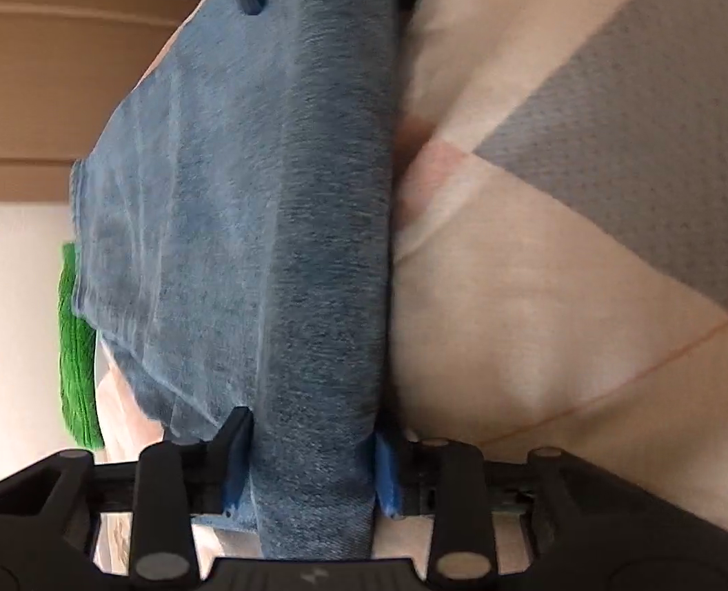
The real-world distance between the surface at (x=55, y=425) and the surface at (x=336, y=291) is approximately 1712 mm.
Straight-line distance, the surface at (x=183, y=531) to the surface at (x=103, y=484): 27 mm.
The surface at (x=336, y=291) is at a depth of 108 mm.
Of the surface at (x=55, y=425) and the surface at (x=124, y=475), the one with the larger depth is the surface at (x=55, y=425).
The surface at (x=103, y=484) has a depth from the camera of 81 mm.
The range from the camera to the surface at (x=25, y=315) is 1377 mm.
